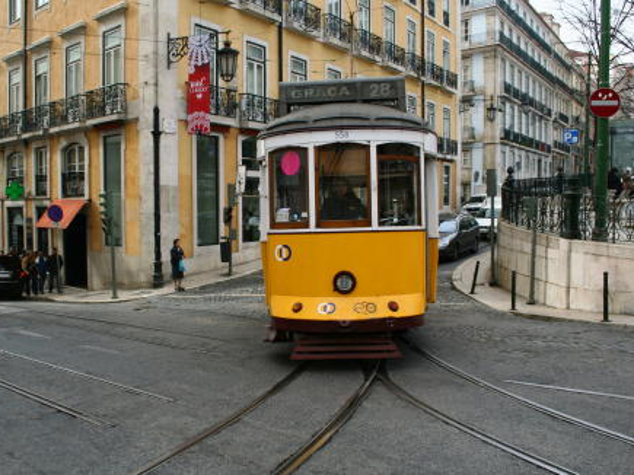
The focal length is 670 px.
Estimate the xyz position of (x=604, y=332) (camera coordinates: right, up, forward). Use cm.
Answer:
(447, -149, 1067)

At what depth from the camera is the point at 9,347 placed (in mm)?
10700

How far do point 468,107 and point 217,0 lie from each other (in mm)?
30357

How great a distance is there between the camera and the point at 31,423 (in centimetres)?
639

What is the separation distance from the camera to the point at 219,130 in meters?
22.7

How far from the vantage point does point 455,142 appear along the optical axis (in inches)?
1576

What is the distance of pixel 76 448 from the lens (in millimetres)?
5643

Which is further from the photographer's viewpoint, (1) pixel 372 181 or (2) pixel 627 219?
(2) pixel 627 219

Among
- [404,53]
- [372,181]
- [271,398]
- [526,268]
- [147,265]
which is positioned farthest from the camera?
[404,53]

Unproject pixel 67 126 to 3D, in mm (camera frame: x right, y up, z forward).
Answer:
(-8830, 3952, 23248)

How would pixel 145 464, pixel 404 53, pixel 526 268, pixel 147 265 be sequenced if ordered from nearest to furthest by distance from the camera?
pixel 145 464
pixel 526 268
pixel 147 265
pixel 404 53

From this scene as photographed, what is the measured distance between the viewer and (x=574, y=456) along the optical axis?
5.39 meters

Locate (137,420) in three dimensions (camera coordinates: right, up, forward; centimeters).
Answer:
(-174, -178, 641)

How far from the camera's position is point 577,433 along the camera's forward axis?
19.6ft

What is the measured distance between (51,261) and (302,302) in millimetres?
17214

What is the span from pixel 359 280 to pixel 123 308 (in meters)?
9.96

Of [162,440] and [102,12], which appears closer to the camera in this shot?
[162,440]

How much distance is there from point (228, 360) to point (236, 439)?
334 centimetres

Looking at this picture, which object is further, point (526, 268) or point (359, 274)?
point (526, 268)

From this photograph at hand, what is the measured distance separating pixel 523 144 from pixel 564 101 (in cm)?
1919

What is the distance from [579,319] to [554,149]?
5983 cm

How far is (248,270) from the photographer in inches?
875

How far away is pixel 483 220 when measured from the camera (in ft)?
99.6
